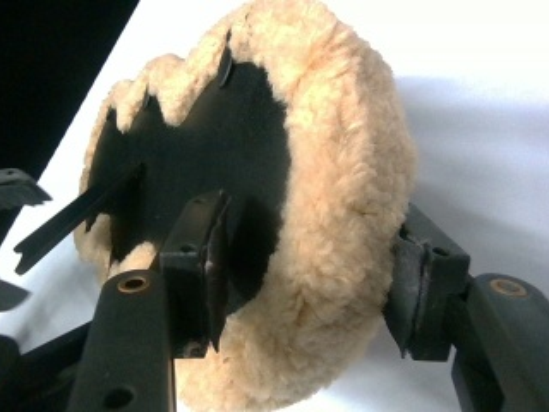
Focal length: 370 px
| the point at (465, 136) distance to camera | 14.7 centimetres. |
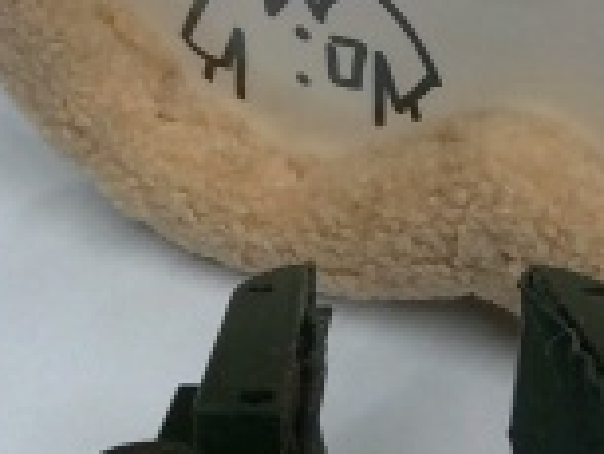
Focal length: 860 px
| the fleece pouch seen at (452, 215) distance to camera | 14.2 centimetres. |
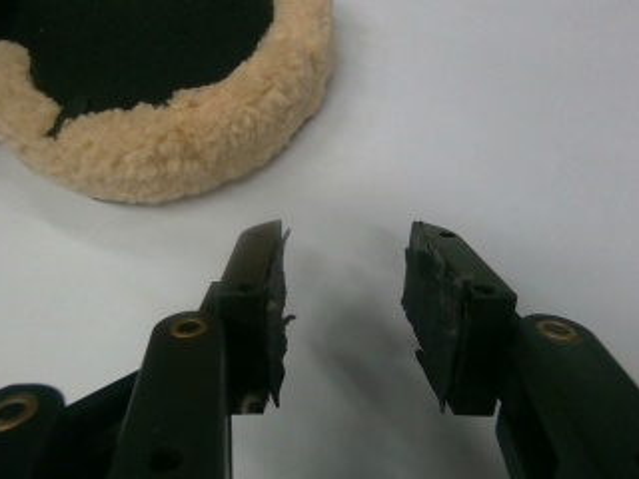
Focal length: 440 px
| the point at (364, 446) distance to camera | 10.7 centimetres. |
